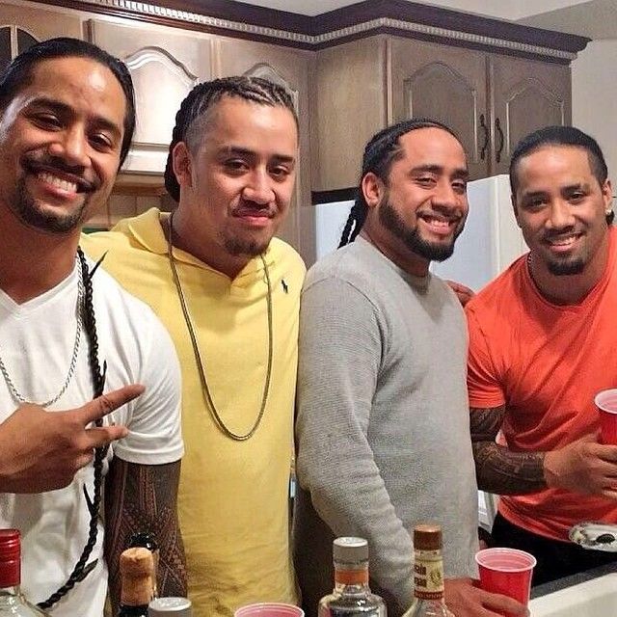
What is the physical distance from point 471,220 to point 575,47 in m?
1.42

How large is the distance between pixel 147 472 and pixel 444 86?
8.29 ft

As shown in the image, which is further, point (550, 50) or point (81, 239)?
point (550, 50)

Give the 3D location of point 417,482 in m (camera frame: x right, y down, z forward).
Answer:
(0.18, 0.28, 1.35)

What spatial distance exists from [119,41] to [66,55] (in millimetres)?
1797

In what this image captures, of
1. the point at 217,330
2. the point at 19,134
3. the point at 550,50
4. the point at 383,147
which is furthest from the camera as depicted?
the point at 550,50

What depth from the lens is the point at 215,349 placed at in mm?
1280

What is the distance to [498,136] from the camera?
3502mm

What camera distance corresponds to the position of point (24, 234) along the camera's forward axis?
1.10m

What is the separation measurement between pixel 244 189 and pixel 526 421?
81 cm

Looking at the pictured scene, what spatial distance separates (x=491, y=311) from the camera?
1.74m

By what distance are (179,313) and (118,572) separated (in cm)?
38

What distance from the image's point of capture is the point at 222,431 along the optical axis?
1274mm

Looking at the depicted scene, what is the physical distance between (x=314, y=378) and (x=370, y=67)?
6.91 ft

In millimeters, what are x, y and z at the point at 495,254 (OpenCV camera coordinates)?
(605, -174, 2740)

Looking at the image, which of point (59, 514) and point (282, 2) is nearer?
point (59, 514)

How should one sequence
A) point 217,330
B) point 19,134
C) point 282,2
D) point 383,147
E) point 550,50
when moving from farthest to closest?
point 550,50 > point 282,2 > point 383,147 > point 217,330 > point 19,134

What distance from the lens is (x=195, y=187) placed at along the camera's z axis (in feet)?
4.39

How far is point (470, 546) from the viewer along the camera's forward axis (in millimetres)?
1442

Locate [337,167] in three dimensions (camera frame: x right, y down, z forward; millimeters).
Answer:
(114, -548, 3277)

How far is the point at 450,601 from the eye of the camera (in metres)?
1.05

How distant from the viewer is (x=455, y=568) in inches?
54.7
